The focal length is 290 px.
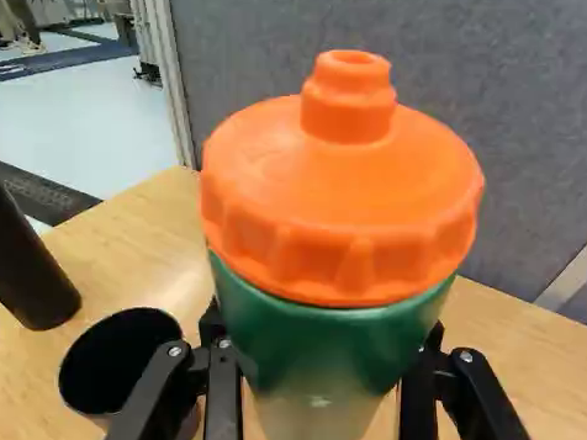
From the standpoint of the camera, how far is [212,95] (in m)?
0.65

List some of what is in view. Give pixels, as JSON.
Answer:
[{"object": "broad orange lid", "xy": [340, 203]}]

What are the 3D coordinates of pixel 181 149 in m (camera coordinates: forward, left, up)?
(0.769, 0.280, 0.178)

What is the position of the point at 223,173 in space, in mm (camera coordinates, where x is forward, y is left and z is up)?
(61, 14, 9)

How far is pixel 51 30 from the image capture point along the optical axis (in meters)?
4.96

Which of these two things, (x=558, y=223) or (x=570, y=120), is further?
(x=558, y=223)

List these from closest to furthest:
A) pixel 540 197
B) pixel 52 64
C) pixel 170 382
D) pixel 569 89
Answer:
pixel 170 382
pixel 569 89
pixel 540 197
pixel 52 64

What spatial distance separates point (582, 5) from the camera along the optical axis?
0.30 m

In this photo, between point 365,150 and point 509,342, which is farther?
point 509,342

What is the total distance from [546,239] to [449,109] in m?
0.28

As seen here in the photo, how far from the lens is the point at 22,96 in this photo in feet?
9.57

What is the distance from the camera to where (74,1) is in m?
5.32

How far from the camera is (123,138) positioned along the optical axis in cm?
241.8

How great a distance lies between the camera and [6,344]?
421 millimetres

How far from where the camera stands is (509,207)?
1.524ft

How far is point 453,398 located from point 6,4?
226.95 inches

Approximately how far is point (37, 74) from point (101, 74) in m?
0.62

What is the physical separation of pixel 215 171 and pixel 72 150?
8.923 feet
